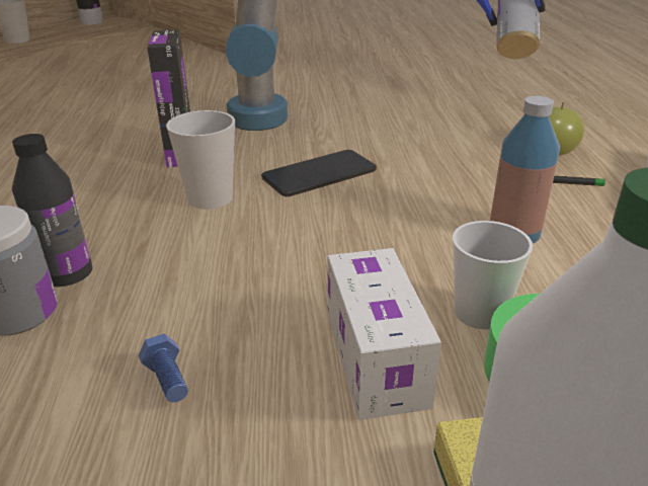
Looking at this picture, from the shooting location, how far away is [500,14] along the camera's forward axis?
3.242ft

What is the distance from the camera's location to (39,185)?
2.003ft

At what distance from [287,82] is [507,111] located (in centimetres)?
44.6

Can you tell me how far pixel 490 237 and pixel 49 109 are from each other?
89.2 centimetres

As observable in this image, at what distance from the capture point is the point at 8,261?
1.842ft

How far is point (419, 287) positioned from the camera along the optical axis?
66.6cm

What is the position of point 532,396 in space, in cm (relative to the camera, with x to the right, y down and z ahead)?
(7.5, 5.5, 21.9)

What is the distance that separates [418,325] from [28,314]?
0.381m

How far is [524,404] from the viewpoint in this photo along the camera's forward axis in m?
0.221

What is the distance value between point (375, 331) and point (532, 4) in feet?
2.360

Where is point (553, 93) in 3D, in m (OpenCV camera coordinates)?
(0.445, -0.290, 1.185)

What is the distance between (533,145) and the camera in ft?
2.201

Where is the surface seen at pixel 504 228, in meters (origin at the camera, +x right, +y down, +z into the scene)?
(0.179, -0.015, 0.606)

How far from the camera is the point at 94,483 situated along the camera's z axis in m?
0.462

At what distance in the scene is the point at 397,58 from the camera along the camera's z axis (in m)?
1.396

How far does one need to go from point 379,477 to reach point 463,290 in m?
0.205

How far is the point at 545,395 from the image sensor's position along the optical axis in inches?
8.47

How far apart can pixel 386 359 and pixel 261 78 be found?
66.7 cm
